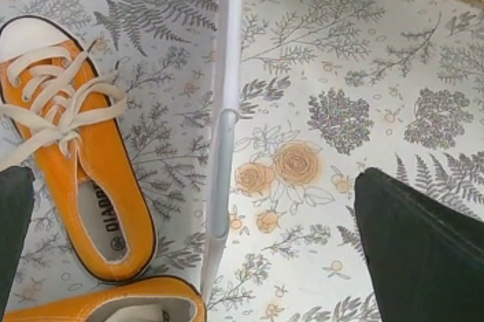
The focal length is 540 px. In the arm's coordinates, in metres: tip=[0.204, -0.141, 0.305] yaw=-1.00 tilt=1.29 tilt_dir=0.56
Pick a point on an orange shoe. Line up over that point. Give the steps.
Orange shoe: at (62, 106)
Spot straight below the gripper: (183, 280)
Gap right in the image ≈ -0.098 m
Gap up in the image ≈ 0.129 m
Image right, in the arm's axes = (cos(yaw), sin(yaw)) = (cos(-1.00), sin(-1.00)) = (0.540, -0.841)
Image up, in the arm's axes = (-sin(yaw), cos(yaw)) = (0.841, 0.540)
Move = gap right × image right + gap up × image up = -0.098 × (0.540, -0.841) + 0.129 × (0.841, 0.540) = (0.056, 0.152) m
Goal = tip + move = (0.204, -0.141) + (0.056, 0.152) = (0.260, 0.011) m
Length of the move = √(0.056² + 0.152²) = 0.162 m
Lined up already (within 0.02 m)? 0.162 ≥ 0.02, so no
